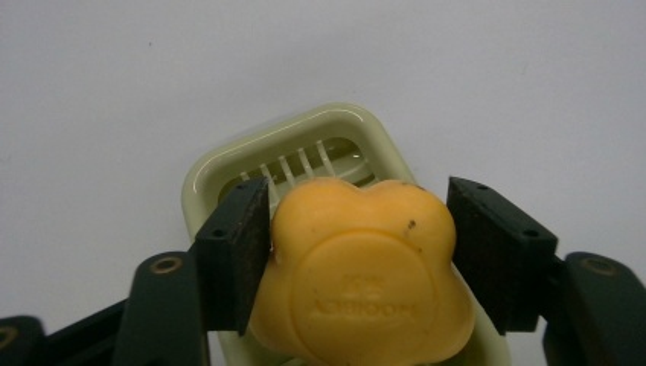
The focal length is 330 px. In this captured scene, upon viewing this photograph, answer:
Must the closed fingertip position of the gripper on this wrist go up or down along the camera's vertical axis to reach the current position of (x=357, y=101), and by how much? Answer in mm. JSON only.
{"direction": "up", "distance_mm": 51}

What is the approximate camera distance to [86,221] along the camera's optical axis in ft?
0.519

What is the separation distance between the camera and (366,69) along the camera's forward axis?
18.1 centimetres

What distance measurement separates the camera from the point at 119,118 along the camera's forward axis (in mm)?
178

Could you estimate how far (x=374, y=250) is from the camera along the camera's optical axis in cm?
7.5

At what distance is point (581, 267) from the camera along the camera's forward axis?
0.063 m

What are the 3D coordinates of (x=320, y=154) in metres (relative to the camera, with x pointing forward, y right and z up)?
(0.146, -0.001, 0.013)

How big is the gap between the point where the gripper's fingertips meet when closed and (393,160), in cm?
2.8

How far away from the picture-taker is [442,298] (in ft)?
0.256

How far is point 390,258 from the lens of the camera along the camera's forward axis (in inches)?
2.98

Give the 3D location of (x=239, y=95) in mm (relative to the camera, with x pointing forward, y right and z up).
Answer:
(179, -45, 48)

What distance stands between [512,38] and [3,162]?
0.282m

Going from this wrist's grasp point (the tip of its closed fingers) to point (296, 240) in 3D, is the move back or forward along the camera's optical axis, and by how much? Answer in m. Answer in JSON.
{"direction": "back", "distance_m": 0.036}

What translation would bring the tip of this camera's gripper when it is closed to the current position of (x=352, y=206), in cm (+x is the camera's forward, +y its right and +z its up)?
(-3.4, -0.2, 0.2)

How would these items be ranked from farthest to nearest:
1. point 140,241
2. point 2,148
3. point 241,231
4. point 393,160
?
point 2,148
point 140,241
point 393,160
point 241,231

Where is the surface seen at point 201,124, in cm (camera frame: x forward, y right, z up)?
(17.4, -6.4, 3.1)

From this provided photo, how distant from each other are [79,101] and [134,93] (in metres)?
0.031

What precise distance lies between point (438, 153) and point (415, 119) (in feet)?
0.070

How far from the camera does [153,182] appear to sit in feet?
0.537

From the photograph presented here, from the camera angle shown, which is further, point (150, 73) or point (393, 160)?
point (150, 73)

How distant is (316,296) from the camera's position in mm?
76

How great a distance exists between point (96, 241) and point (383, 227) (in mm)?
145

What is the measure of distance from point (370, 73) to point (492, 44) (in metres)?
0.071

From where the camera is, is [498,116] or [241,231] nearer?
[241,231]

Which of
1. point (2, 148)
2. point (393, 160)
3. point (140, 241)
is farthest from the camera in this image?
point (2, 148)

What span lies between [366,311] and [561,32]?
0.200m

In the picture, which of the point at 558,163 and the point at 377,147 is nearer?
the point at 377,147
